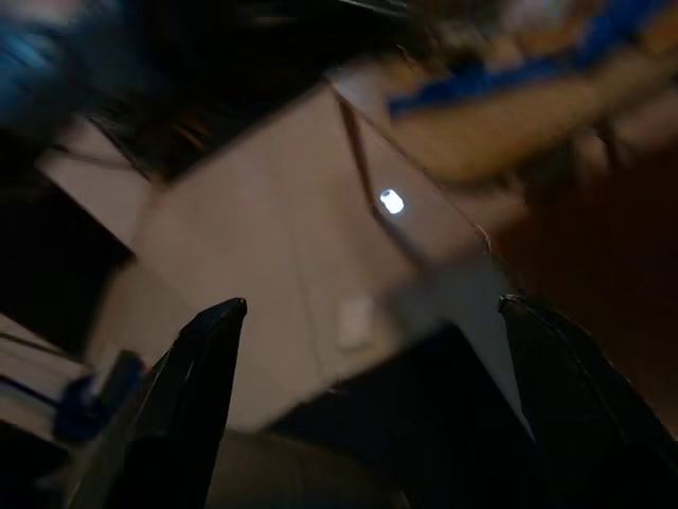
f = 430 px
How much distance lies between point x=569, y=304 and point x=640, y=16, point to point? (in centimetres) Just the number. 30.5
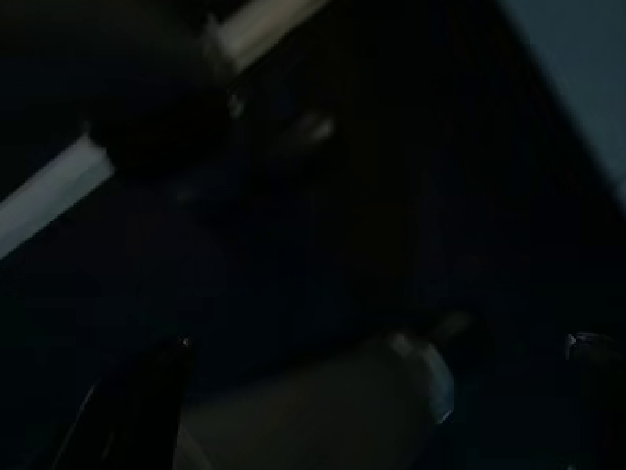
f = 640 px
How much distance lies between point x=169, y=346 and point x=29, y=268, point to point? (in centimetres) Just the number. 84.1
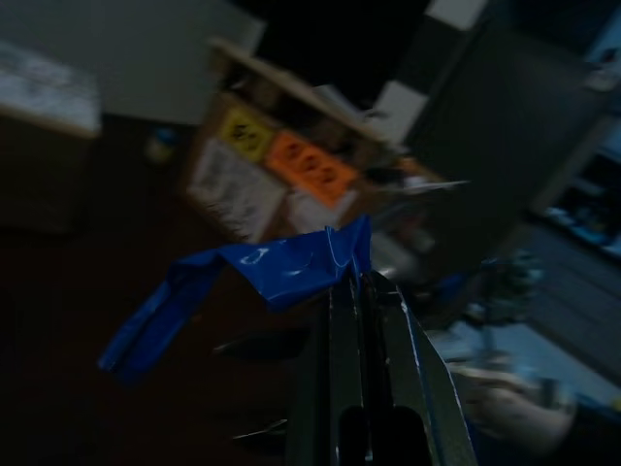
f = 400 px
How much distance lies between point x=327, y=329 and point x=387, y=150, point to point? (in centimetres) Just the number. 44.7
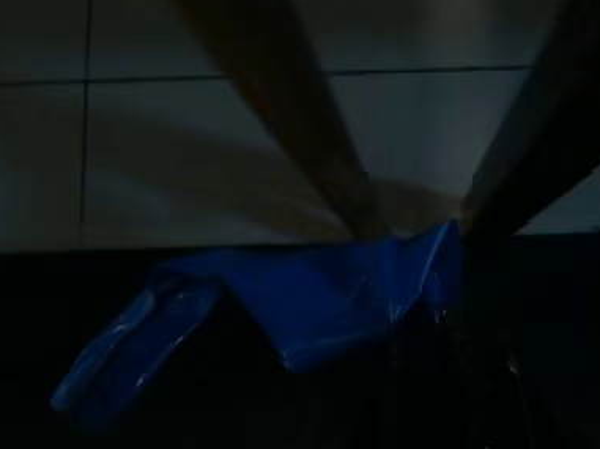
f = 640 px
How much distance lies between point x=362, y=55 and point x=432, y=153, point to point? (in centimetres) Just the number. 13.9
